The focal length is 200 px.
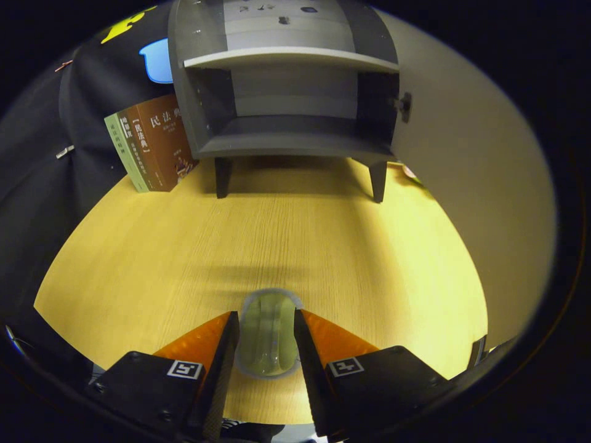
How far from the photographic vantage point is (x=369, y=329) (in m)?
0.210

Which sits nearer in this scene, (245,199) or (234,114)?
(245,199)

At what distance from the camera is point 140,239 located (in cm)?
31.2

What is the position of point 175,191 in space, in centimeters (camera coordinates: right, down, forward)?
(-29.3, -9.1, 42.9)

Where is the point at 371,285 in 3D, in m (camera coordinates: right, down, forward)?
(0.111, 0.102, 0.260)

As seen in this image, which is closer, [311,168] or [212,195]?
[212,195]

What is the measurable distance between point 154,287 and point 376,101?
1.895ft

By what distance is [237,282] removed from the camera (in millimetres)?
262

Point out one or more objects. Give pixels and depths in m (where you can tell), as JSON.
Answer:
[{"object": "grey cabinet", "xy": [291, 144], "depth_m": 0.320}, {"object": "light shelf", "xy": [291, 58]}, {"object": "wooden table", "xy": [212, 246], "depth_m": 0.307}, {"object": "small see-through glass cup", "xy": [268, 335]}]

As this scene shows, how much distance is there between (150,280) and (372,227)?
1.287ft

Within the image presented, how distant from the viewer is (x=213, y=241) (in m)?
0.315

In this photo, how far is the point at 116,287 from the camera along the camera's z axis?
22.8cm

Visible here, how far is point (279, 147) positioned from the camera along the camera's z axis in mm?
311

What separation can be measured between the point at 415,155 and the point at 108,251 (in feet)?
1.926

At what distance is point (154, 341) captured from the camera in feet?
0.574

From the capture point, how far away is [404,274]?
0.895ft

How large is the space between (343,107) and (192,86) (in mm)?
415

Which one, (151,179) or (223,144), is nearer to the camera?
(223,144)
